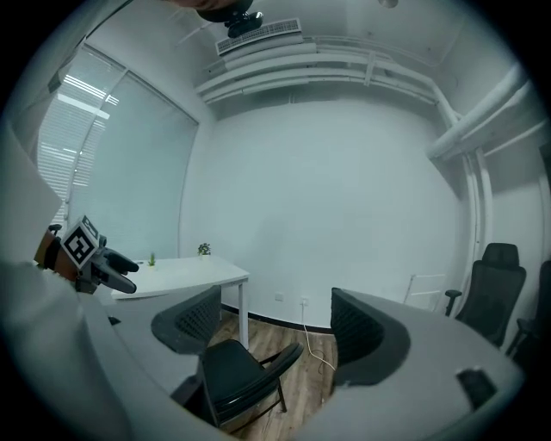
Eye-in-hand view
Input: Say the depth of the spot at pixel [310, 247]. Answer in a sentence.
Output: The spot at pixel [310, 247] lies at roughly 118.4 centimetres from the camera.
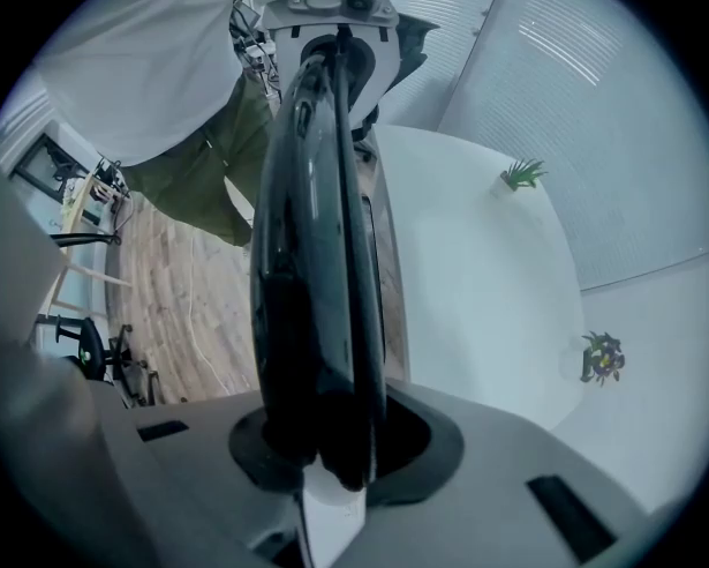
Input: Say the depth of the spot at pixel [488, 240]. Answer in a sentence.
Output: The spot at pixel [488, 240] lies at roughly 28.1 centimetres from the camera.
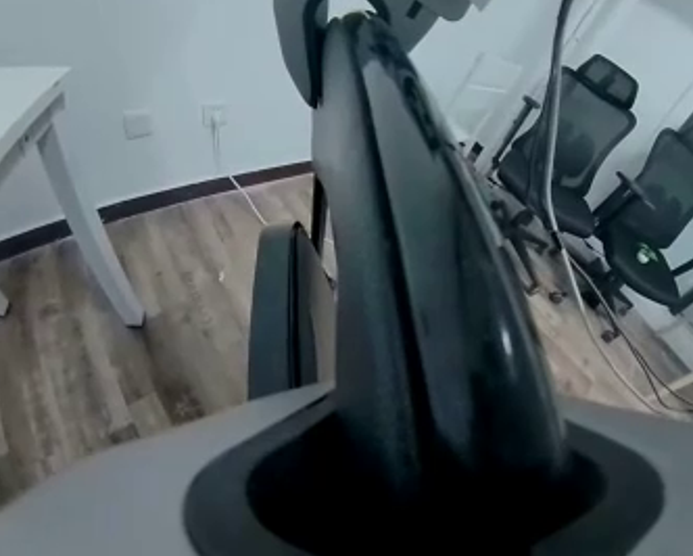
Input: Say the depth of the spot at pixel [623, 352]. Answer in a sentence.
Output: The spot at pixel [623, 352] lies at roughly 135.7 centimetres from the camera.
